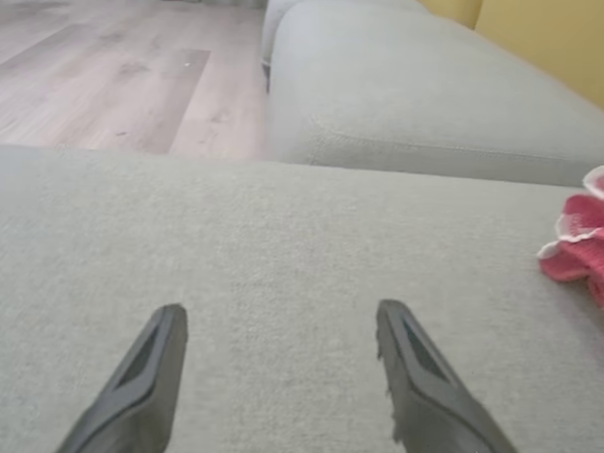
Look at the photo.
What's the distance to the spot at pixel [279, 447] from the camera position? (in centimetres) About 19.2 centimetres.
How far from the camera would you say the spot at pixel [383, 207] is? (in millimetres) About 378 millimetres.
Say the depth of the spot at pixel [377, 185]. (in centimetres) About 41.8 centimetres.
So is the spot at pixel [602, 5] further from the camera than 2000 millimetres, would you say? Nope.
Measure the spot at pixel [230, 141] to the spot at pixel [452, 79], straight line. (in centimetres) About 75.9 centimetres.
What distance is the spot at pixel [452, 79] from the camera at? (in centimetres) About 82.3 centimetres.
